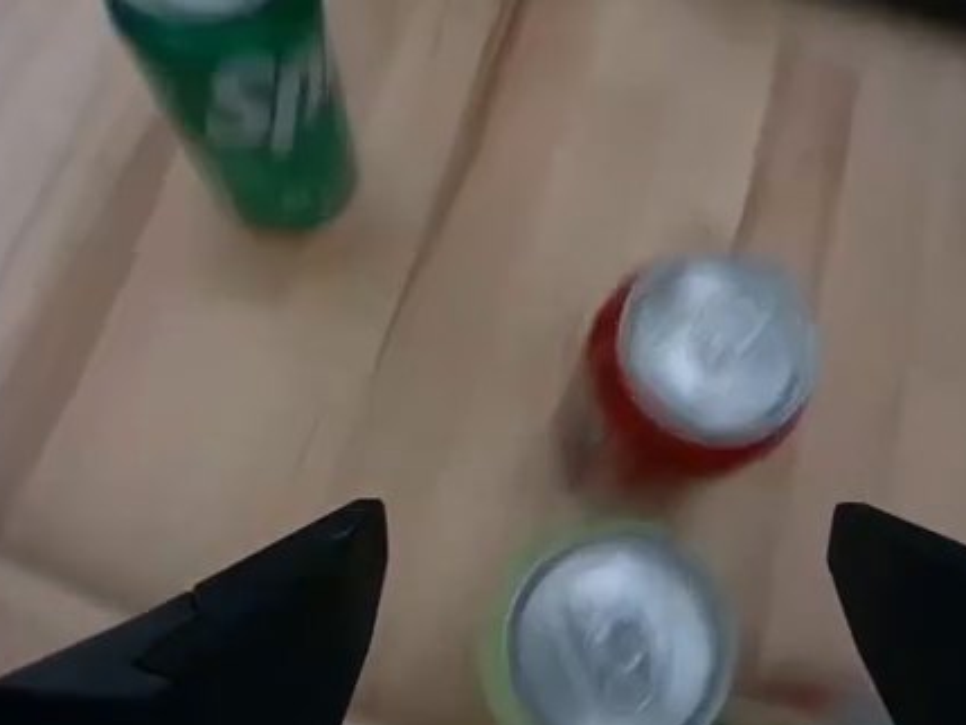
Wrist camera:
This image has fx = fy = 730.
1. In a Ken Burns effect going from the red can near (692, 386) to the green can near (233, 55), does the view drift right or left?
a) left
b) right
a
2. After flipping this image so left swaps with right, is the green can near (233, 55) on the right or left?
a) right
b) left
a
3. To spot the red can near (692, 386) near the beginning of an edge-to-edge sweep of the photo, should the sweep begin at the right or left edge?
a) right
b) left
a
